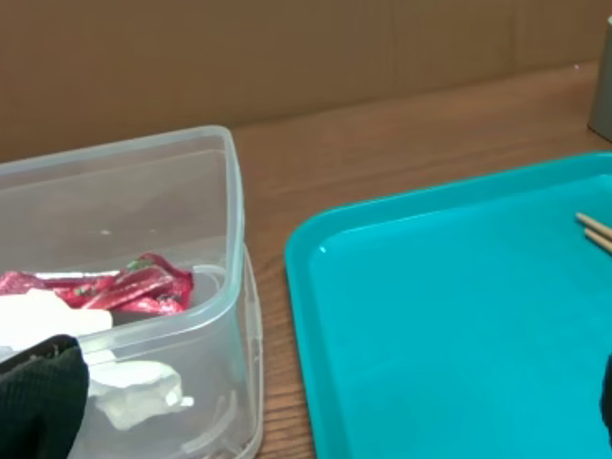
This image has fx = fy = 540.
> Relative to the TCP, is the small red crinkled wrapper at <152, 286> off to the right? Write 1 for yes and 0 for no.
0
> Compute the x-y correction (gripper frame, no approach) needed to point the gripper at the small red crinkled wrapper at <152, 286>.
0.119 m left, 0.134 m down
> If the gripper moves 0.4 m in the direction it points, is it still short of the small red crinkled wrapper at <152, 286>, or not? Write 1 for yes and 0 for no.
0
